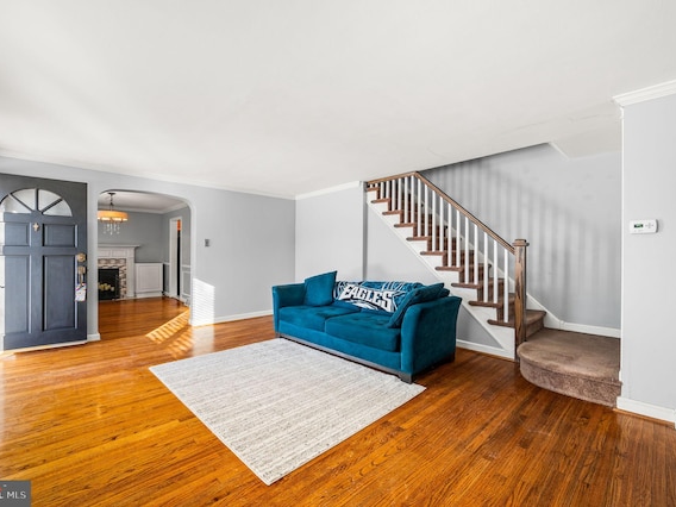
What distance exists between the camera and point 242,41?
5.85 ft

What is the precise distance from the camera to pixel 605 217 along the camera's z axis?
13.0ft

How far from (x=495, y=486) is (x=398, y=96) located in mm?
2594

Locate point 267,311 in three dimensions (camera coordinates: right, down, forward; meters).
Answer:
(-1.41, 1.15, 6.15)

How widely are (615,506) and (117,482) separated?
2.51 m

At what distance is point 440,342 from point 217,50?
10.4ft

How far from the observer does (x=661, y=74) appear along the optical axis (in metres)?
2.19

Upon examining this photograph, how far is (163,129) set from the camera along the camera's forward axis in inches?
119

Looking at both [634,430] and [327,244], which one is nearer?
[634,430]

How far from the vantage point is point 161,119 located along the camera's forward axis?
281cm

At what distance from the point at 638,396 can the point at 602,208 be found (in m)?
2.47

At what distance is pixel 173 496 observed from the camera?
152 cm

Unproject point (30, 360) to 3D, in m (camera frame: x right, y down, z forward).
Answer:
(-3.50, 1.21, 3.44)

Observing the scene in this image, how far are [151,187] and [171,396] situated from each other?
341 cm

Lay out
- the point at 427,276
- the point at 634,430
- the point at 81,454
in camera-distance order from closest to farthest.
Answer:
the point at 81,454, the point at 634,430, the point at 427,276

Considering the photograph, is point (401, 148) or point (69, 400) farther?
point (401, 148)

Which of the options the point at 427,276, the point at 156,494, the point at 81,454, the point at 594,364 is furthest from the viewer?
the point at 427,276

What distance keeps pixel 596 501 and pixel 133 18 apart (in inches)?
133

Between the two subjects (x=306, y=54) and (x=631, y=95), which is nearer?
(x=306, y=54)

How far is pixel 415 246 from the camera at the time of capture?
4.58 metres

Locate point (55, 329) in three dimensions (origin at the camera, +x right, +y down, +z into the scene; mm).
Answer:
(-3621, 967, 3882)

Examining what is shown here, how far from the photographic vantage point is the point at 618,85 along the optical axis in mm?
2320

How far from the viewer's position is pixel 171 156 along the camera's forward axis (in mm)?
3866
